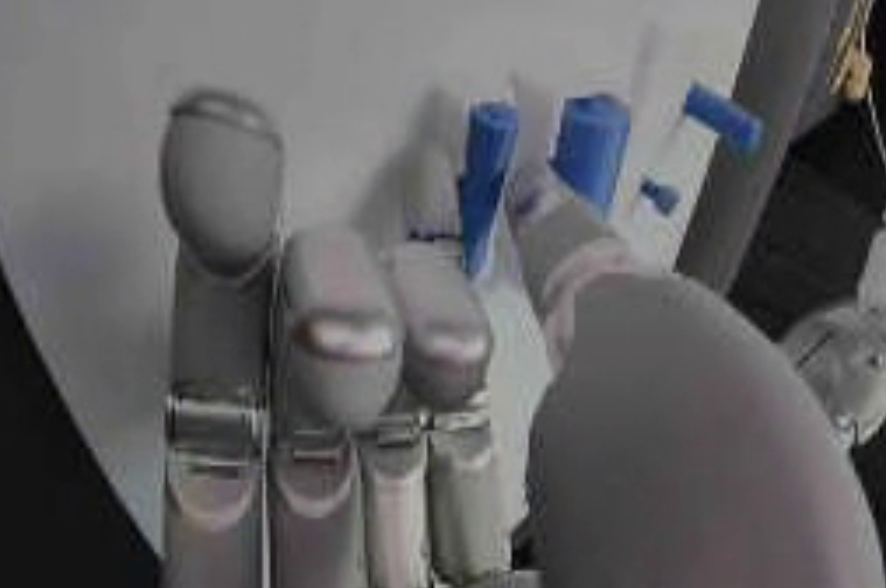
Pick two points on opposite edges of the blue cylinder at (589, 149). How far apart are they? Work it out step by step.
Physical size: about 2.2 cm
Edges: (555, 143), (620, 156)
Size in the image = sqrt((620 - 555)^2 + (156 - 143)^2) = 66 px
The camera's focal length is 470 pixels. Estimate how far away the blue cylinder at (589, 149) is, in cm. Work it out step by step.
Depth = focal length * physical size / size in the image = 470 * 2.2 / 66 = 15.7 cm
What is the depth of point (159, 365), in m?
0.10
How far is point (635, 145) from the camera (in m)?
0.23
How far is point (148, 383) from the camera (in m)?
0.10
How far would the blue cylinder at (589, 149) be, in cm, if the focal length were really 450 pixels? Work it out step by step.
Depth = focal length * physical size / size in the image = 450 * 2.2 / 66 = 15.0 cm
